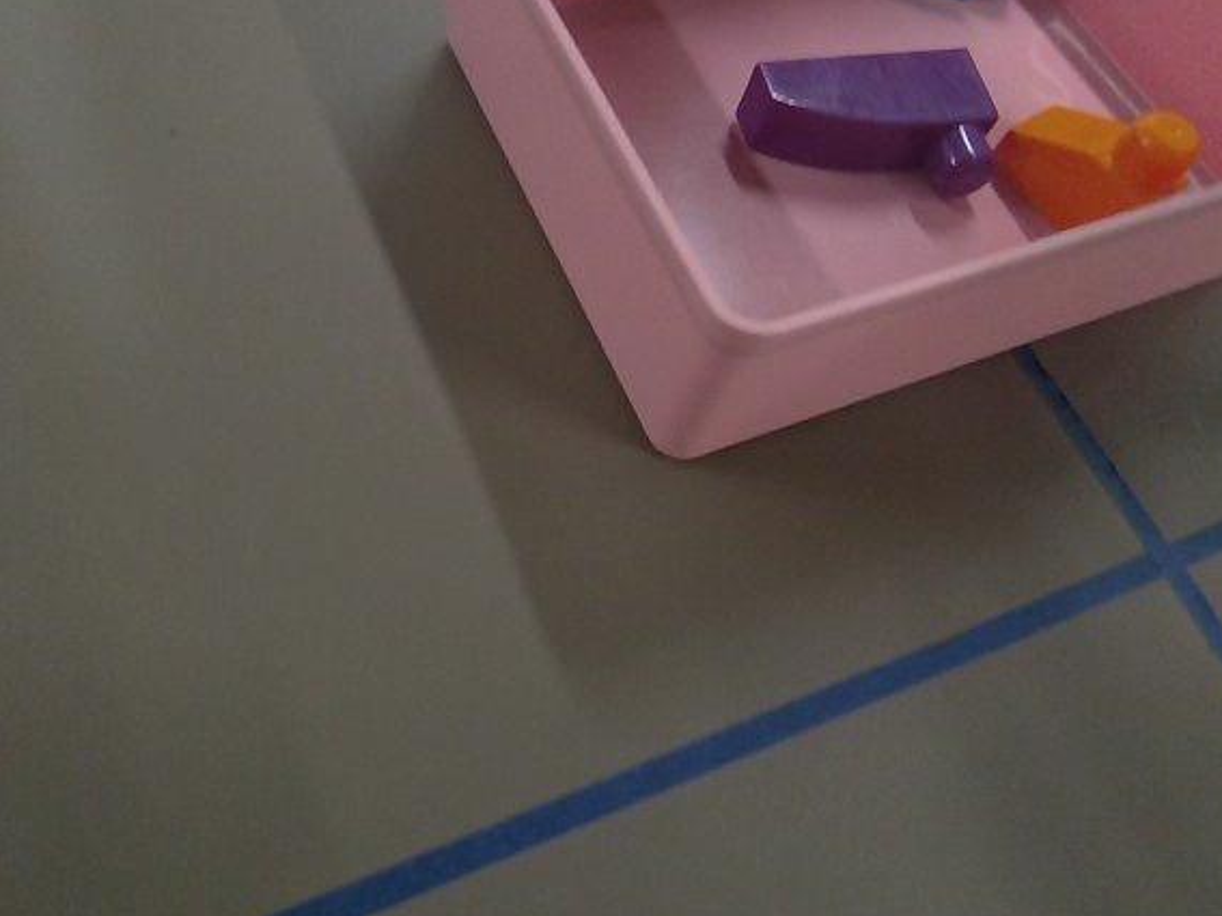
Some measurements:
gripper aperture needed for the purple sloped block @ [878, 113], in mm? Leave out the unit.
45

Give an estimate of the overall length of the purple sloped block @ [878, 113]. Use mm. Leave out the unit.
102

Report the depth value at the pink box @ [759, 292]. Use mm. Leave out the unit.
386

